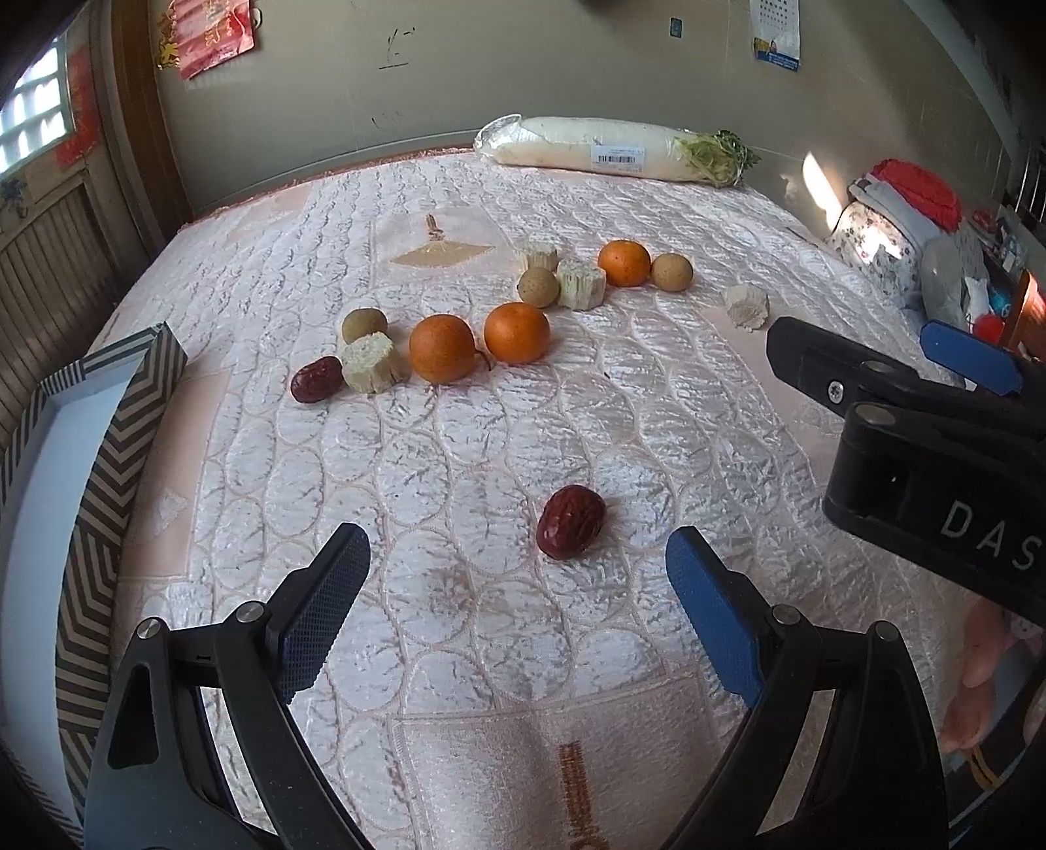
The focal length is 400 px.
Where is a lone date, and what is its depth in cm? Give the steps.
Pixel: (571, 530)
Edges: (554, 559), (586, 487)
Apparent size = sqrt((586 - 554)^2 + (559 - 487)^2) = 79 px
Actual size: about 2.8 cm
Depth = focal length * actual size / apparent size = 400 * 2.8 / 79 = 14.2 cm
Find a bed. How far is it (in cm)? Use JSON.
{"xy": [654, 425], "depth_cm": 17.5}
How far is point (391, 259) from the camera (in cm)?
27.1
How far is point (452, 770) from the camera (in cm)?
9.2
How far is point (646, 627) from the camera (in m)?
0.122
